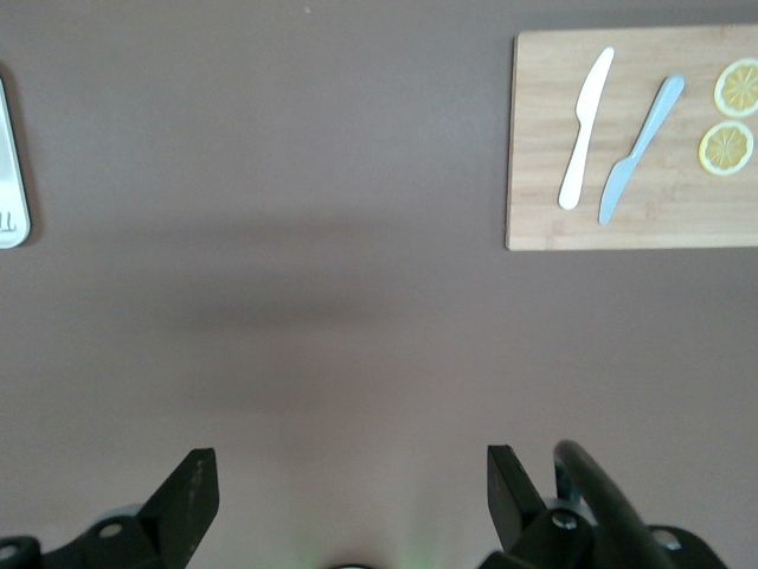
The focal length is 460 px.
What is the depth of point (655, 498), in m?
0.636
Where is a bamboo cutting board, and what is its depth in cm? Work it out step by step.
Position in the image: (675, 204)
Edge pixels: (630, 28), (633, 248)
Apparent span = sqrt((633 - 630)**2 + (248 - 28)**2) = 220 px
True span ~ 24.1 cm
Depth = focal length * true span / apparent span = 460 * 24.1 / 220 = 50.4 cm
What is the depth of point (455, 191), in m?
0.540
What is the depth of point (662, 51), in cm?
49.2
